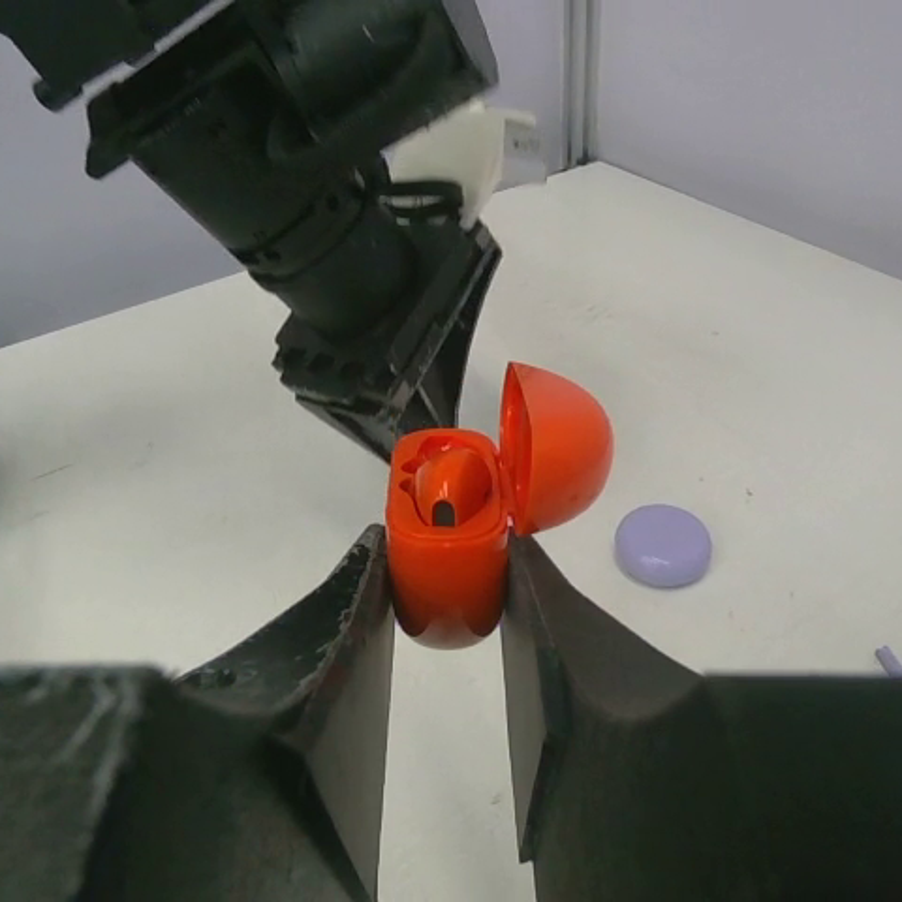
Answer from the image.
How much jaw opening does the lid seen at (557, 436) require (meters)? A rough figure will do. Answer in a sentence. A gripper closing on the lid seen at (557, 436) needs an opening of about 0.02 metres.
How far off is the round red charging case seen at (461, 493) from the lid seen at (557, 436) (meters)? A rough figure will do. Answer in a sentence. As the crow flies, the lid seen at (557, 436) to the round red charging case seen at (461, 493) is 0.02 metres.
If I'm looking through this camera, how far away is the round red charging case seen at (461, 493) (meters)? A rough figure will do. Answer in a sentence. From where the picture was taken, the round red charging case seen at (461, 493) is about 0.12 metres away.
